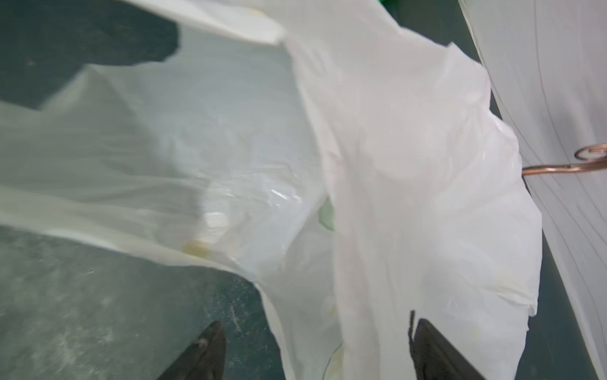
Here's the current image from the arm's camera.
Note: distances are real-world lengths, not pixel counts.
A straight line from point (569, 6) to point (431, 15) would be 183 mm long.
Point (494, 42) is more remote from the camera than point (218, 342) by 325 mm.
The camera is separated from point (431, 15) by 409 mm.
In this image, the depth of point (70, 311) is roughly 194 mm.
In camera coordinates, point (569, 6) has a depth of 335 mm.
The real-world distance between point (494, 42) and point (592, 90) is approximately 162 mm.
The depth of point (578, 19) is 331 mm.
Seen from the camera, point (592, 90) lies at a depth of 337 mm.
